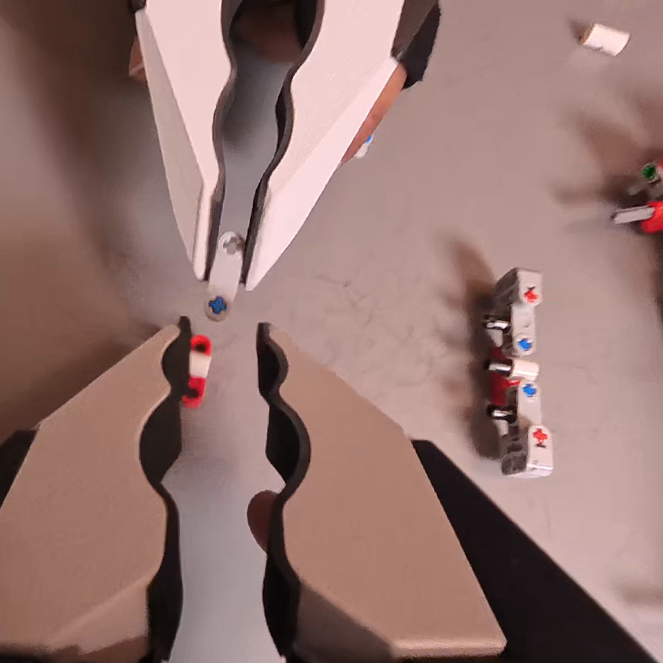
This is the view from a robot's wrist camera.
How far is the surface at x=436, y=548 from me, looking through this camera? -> 76 mm.
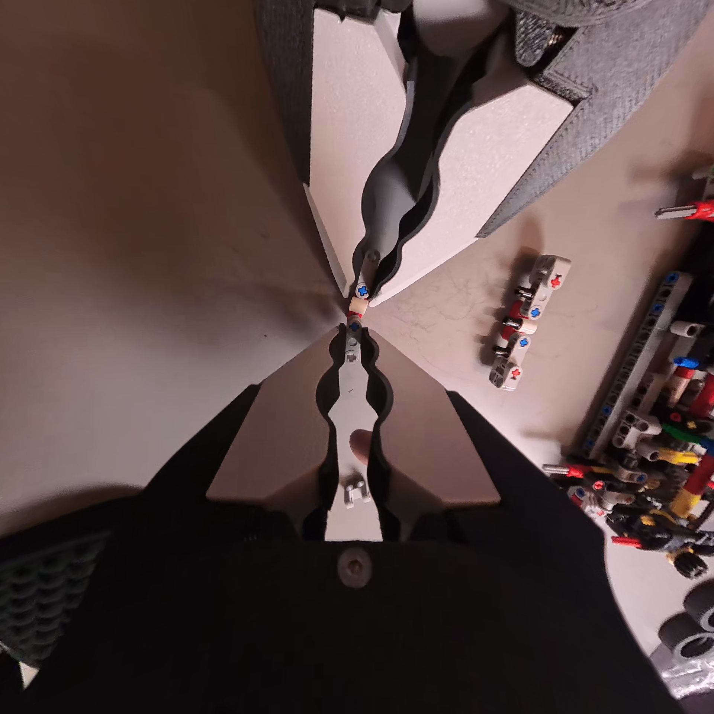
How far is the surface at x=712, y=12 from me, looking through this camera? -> 128 mm.
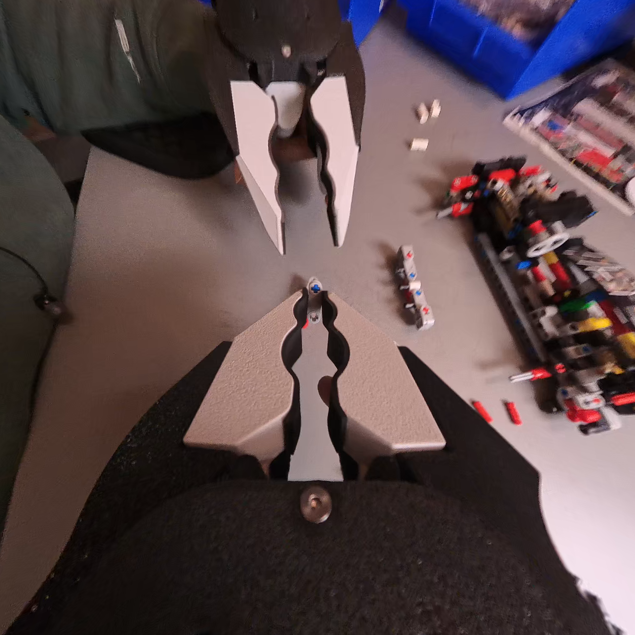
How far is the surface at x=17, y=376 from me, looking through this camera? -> 184 mm.
